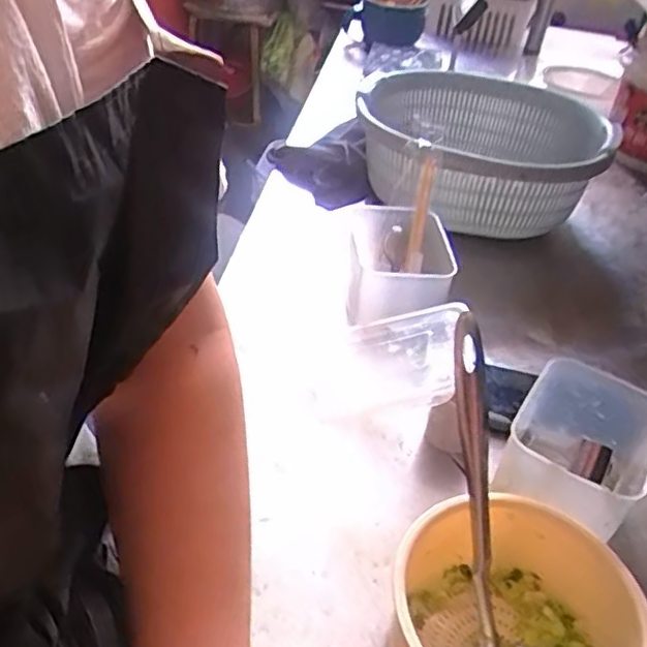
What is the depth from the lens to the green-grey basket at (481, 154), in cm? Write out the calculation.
Opposite edges: (356, 112), (616, 153)
Physical span across the view ≈ 32.9 cm
Span in the image = √((616 − 356)² + (153 − 112)²) = 263 px
Focal length ≈ 670 px
Depth = focal length × physical span / span in the image = 670 × 32.9 / 263 = 83.8 cm
